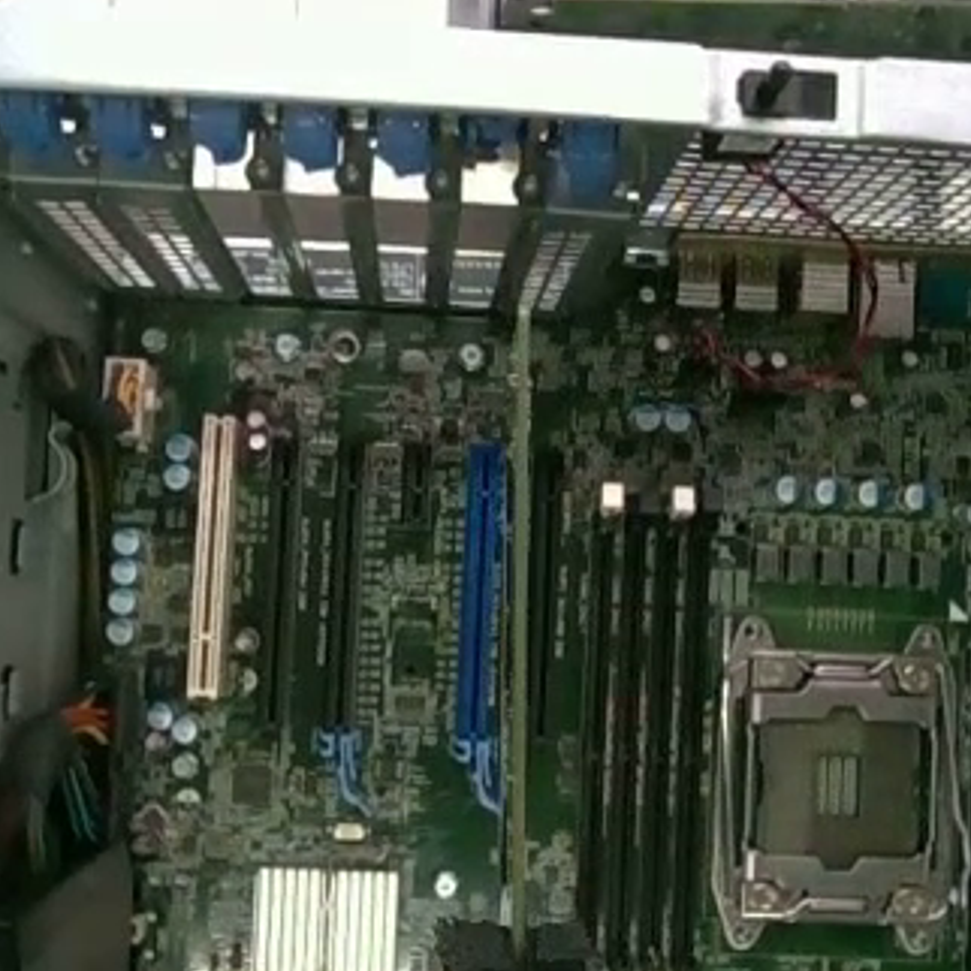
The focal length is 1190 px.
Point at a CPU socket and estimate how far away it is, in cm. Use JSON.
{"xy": [836, 788], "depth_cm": 37.0}
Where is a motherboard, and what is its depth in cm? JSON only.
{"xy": [770, 517], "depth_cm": 37.7}
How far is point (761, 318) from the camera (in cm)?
37.7
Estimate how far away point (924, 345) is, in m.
0.382
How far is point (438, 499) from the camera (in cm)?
37.4
